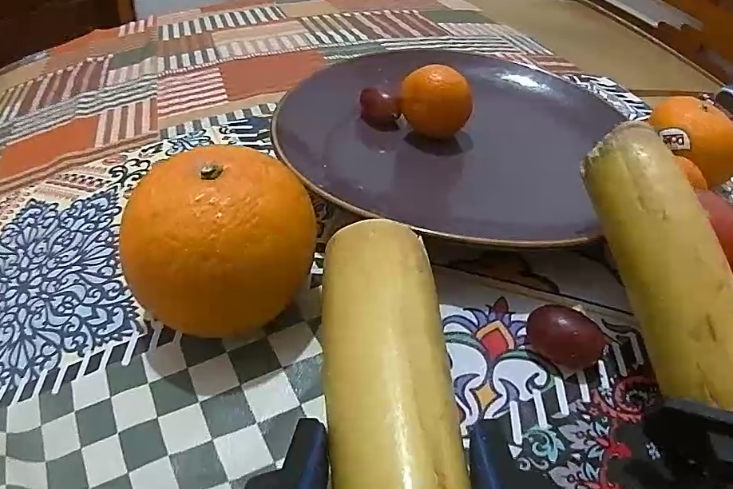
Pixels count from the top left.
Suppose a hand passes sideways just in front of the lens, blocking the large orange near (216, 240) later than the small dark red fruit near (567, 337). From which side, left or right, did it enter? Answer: Right
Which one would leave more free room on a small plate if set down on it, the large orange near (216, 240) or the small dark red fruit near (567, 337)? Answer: The small dark red fruit
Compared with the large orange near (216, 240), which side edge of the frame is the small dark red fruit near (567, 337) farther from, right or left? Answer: Left
